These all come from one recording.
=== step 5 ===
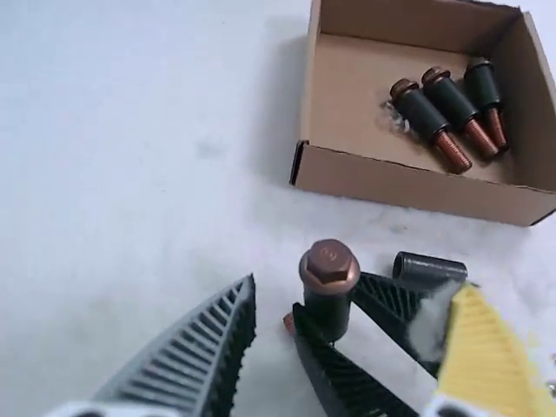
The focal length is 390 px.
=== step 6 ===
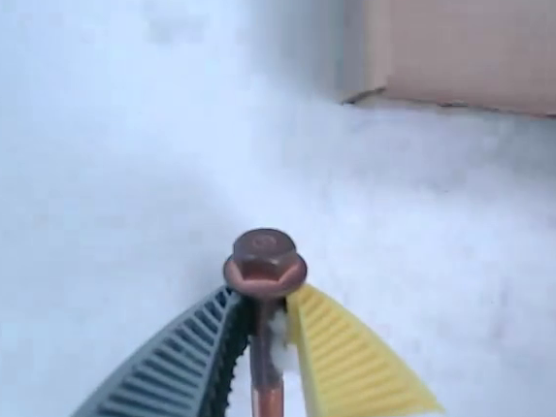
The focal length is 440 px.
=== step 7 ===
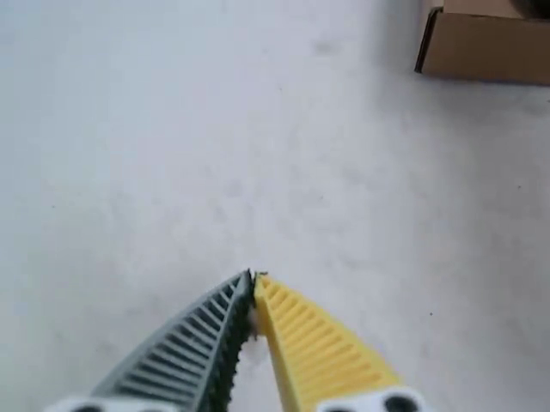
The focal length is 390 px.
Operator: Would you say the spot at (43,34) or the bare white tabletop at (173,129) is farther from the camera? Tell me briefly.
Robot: Farther: the spot at (43,34)
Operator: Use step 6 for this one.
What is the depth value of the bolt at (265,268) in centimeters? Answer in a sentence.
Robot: That's 11.1cm.
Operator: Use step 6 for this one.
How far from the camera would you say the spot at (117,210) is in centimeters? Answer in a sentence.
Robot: The spot at (117,210) sits about 15.8cm away.
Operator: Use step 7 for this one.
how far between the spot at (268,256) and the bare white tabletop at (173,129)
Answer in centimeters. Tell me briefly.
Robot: Straight line: 9.7cm.
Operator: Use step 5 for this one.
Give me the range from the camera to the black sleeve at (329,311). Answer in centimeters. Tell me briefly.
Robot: Estimated at 13.1cm.
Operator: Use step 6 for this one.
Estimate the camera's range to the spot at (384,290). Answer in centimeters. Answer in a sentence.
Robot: I'd say 16.7cm.
